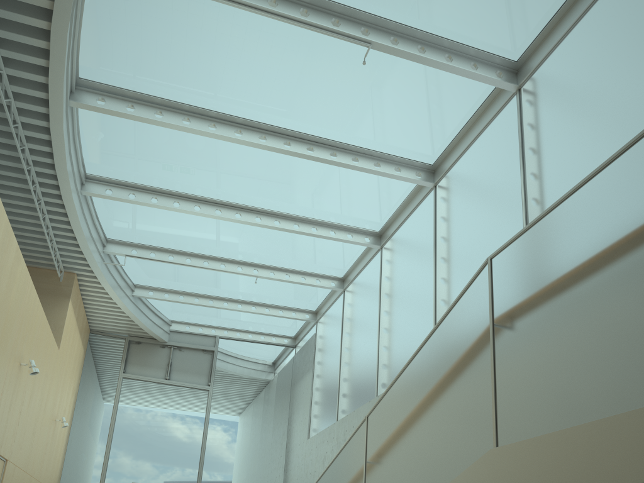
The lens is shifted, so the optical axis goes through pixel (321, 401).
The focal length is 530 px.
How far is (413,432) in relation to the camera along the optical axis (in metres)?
3.28

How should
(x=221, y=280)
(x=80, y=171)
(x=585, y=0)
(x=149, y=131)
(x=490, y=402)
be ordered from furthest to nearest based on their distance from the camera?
(x=221, y=280) > (x=80, y=171) > (x=149, y=131) > (x=585, y=0) > (x=490, y=402)

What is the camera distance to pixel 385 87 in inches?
230

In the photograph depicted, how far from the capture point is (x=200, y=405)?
1228 cm

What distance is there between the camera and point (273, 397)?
42.4ft

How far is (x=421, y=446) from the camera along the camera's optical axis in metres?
3.16

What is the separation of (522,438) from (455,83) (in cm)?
504

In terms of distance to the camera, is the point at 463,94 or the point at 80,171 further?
the point at 80,171

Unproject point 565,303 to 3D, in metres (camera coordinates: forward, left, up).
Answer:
(2.18, -0.99, 0.40)

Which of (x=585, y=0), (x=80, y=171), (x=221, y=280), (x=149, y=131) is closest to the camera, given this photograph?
(x=585, y=0)

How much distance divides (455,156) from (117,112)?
400 centimetres

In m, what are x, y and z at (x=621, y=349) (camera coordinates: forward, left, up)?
(1.88, -1.05, 0.18)

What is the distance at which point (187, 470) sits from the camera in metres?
11.8

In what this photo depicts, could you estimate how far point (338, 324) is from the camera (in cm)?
1035

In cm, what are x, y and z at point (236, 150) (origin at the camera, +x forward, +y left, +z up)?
(683, 109, 321)

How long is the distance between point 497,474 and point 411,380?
1.12 metres

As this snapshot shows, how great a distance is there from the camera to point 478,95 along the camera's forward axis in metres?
5.94

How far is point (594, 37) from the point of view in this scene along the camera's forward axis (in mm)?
4589

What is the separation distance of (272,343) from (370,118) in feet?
24.3

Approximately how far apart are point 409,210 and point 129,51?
409 centimetres

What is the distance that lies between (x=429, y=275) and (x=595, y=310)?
5.09m

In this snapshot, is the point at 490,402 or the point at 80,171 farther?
the point at 80,171

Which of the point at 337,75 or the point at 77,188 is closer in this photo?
the point at 337,75
